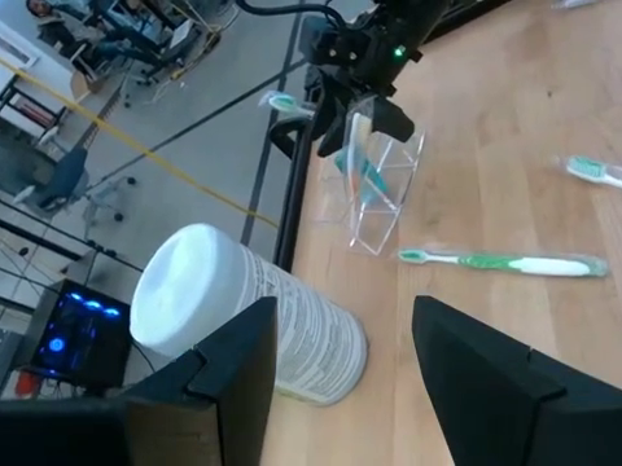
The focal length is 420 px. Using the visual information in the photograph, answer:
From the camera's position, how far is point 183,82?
4121 millimetres

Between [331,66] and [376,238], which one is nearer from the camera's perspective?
[331,66]

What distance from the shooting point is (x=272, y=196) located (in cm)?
221.0

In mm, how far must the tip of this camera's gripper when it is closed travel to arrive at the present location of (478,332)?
37

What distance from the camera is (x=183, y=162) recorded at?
10.394ft

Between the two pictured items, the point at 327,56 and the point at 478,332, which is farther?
the point at 327,56

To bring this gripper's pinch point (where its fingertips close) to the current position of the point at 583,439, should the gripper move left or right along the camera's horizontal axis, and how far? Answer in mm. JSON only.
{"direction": "right", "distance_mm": 24}

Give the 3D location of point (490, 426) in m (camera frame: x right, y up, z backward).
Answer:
(0.030, -0.032, -0.070)

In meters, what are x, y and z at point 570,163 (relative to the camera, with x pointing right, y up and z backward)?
(0.236, 0.063, -0.383)

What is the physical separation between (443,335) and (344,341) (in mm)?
326

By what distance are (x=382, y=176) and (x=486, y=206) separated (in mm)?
150

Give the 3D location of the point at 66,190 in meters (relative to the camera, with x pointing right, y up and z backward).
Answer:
(-1.860, 0.321, -3.144)

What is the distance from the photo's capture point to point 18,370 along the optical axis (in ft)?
6.592

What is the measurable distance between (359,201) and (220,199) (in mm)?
2126

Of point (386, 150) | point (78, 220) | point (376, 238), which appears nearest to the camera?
point (376, 238)

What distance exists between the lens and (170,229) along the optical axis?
2.803 metres

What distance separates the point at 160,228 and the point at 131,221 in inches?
20.78

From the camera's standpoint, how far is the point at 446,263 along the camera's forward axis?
42.8 centimetres

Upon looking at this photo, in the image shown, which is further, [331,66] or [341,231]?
[341,231]

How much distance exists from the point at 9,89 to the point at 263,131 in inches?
179.19

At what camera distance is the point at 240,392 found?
70mm

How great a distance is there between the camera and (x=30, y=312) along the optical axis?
95.62 inches

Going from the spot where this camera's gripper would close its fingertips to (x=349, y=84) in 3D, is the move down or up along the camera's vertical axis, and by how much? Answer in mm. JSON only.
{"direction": "up", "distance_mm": 168}

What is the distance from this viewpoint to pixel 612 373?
0.301 m

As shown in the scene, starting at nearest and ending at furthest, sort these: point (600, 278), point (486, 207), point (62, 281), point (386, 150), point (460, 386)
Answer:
1. point (460, 386)
2. point (600, 278)
3. point (486, 207)
4. point (386, 150)
5. point (62, 281)

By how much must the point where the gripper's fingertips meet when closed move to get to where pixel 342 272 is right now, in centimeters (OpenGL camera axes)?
(3.0, -2.8, -39.9)

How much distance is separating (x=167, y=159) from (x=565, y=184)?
10.984 feet
